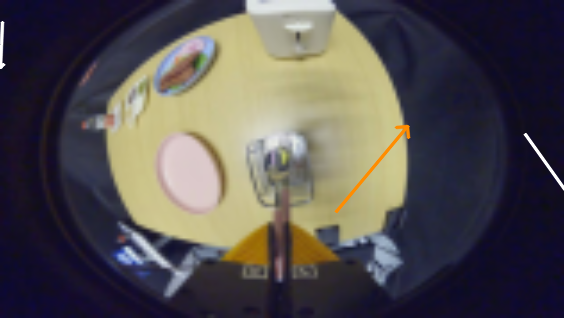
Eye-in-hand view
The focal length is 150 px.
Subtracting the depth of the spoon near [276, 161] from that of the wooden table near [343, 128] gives 7.7 centimetres.
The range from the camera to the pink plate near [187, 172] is 30.6 centimetres.
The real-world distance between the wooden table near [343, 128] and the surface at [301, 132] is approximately 8.3 centimetres.
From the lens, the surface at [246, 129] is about 28.4 centimetres away.
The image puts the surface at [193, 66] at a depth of 23.1 centimetres.
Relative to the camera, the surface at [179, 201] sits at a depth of 30.5 centimetres.
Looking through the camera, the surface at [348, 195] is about 29.3 centimetres away.
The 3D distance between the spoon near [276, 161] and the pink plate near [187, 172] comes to 24.9 centimetres.
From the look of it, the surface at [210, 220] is 34.1 centimetres from the camera.
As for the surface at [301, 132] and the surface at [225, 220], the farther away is the surface at [225, 220].
